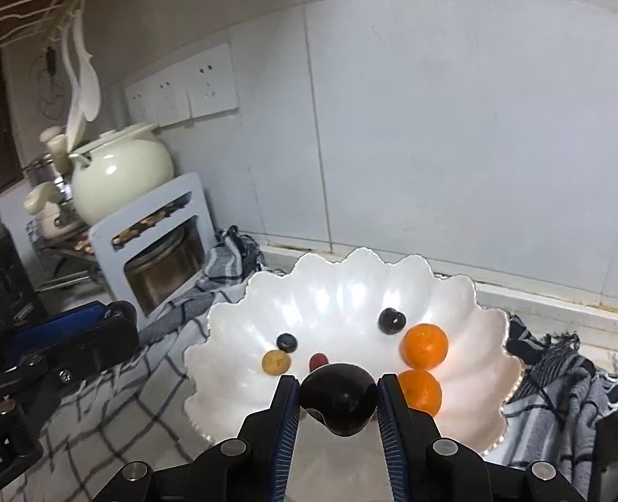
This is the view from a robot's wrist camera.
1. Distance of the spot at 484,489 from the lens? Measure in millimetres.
~51 millimetres
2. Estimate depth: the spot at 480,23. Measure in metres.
~0.217 metres
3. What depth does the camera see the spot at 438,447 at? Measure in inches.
~2.7 inches
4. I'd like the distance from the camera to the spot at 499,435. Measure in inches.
~6.3 inches
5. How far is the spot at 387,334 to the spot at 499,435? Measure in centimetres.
~18.4 centimetres
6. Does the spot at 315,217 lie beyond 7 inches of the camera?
yes
